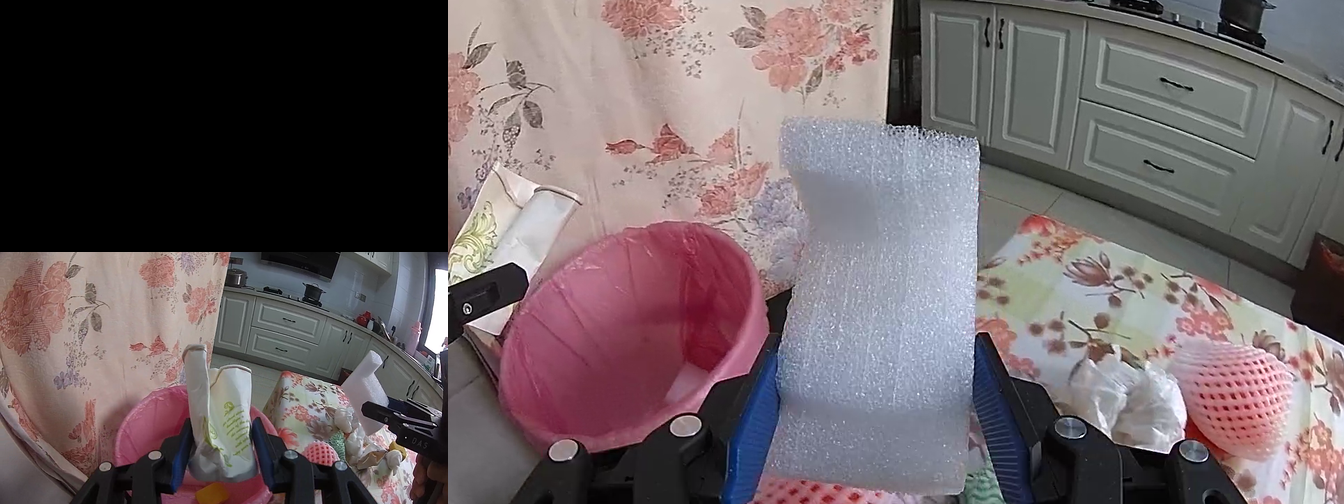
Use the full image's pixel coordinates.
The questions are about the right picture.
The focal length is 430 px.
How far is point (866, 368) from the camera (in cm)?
10.3
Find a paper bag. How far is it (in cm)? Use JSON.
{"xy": [514, 226], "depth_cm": 16.1}
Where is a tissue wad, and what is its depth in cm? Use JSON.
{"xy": [1127, 393], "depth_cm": 22.6}
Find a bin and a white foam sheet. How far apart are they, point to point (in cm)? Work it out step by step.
Bin: at (632, 323), depth ≈ 40.0 cm
White foam sheet: at (883, 303), depth ≈ 11.0 cm
Offset in the image plane ≈ 27.4 cm
Depth offset = 40.0 - 11.0 = 29.0 cm
Total distance = √(offset in the image plane² + depth offset²) = √(27.4² + 29.0²) = 39.9 cm
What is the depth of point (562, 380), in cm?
31.0
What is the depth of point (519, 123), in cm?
29.3
